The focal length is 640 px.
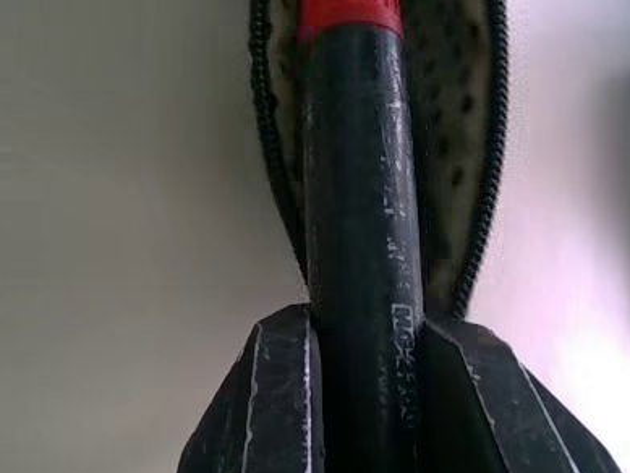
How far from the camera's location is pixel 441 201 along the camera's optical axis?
0.121 meters

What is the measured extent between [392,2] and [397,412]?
0.234ft

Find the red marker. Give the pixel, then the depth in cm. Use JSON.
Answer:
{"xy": [352, 178], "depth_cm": 9.9}

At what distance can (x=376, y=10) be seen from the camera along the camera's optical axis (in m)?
0.110

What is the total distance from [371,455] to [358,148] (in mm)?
46

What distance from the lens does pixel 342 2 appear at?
110 millimetres

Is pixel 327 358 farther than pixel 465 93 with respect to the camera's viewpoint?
No

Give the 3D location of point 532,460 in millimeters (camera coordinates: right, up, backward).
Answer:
(21, -22, -61)

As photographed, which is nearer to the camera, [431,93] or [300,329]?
[300,329]

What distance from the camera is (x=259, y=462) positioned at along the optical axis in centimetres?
6.0

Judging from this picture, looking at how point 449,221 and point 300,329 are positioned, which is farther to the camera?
point 449,221

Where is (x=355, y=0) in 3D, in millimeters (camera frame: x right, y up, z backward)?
(7, 40, -110)

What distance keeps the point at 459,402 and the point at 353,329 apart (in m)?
0.021

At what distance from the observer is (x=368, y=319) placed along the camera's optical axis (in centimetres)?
8.8

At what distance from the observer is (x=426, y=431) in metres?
0.082

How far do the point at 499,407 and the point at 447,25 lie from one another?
0.270 feet

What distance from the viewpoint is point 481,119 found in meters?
0.122

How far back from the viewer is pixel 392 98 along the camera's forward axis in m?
0.106
